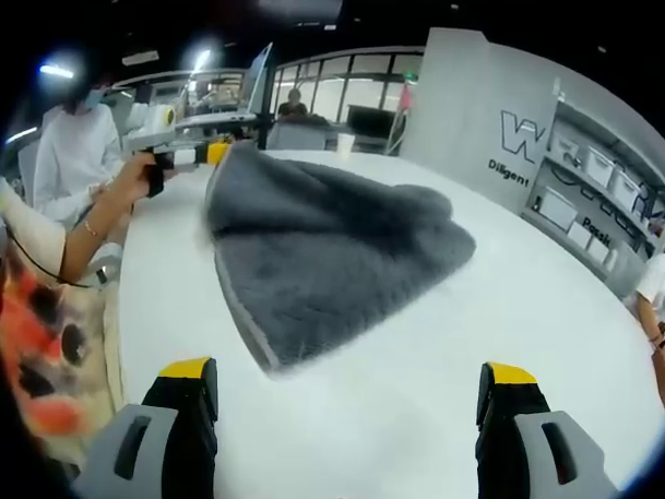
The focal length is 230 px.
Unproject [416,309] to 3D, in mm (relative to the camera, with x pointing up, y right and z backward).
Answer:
(-59, 83, -211)

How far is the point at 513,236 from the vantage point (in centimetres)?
49.6

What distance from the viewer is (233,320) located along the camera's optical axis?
0.167 metres

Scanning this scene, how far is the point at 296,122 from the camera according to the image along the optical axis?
248.3 cm

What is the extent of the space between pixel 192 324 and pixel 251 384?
7.1cm

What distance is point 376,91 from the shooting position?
132.94 inches

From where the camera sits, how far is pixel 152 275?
18.4cm

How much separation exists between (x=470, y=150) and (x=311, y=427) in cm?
288.2

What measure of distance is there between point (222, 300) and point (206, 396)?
0.121 metres

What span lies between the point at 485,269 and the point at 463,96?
9.033 ft

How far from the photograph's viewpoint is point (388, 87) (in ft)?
10.468

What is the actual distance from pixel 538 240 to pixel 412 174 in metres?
0.545

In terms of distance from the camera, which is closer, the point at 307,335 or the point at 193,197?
the point at 307,335

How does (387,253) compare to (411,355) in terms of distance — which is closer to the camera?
(411,355)

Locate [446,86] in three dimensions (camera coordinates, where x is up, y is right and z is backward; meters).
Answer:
(1.974, 1.324, -2.003)

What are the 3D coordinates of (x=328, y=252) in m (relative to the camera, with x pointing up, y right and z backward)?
(-0.004, -0.005, -0.261)

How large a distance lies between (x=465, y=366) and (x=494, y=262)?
0.253m

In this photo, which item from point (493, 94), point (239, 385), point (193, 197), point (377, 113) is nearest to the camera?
point (239, 385)

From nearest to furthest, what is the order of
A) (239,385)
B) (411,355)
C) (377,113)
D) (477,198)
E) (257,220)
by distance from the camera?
(239,385), (411,355), (257,220), (477,198), (377,113)

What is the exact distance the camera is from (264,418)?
0.108m

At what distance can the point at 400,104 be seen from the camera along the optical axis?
2.324m

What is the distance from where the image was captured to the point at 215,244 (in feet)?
0.813

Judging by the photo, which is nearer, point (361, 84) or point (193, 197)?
point (193, 197)
